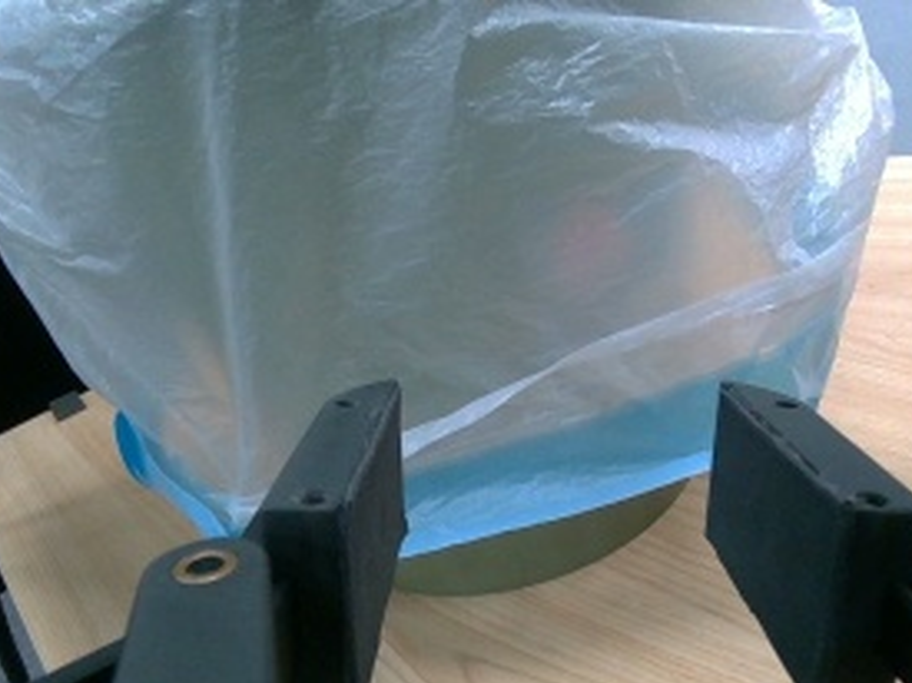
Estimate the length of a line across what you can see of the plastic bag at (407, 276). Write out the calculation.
Actual size ≈ 22.5 cm
Endpoints: (18, 276), (853, 276)
Size in the image = 853 - 18 = 835 px
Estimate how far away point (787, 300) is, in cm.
18.6
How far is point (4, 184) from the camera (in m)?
0.184
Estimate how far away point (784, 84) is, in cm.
17.7
